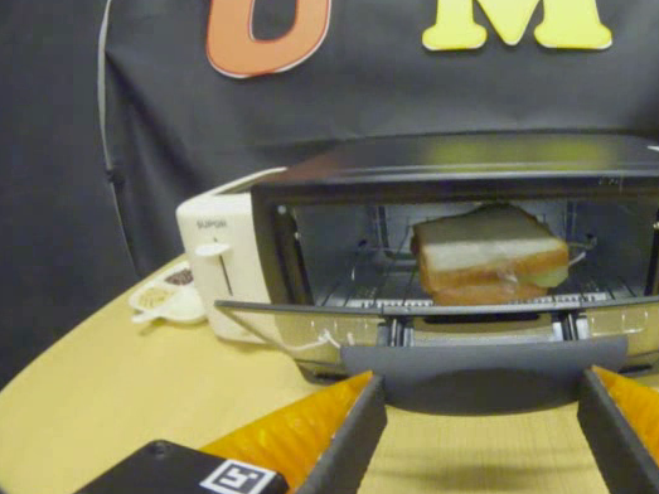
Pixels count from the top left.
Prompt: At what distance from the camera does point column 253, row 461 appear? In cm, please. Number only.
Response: 9.4

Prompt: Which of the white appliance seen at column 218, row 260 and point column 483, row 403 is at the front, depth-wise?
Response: point column 483, row 403

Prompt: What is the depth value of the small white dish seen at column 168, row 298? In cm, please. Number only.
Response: 47.9

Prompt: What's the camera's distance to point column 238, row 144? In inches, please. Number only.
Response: 29.6

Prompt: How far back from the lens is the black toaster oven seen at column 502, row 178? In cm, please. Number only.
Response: 19.7

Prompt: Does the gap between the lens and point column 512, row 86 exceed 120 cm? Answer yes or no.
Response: no

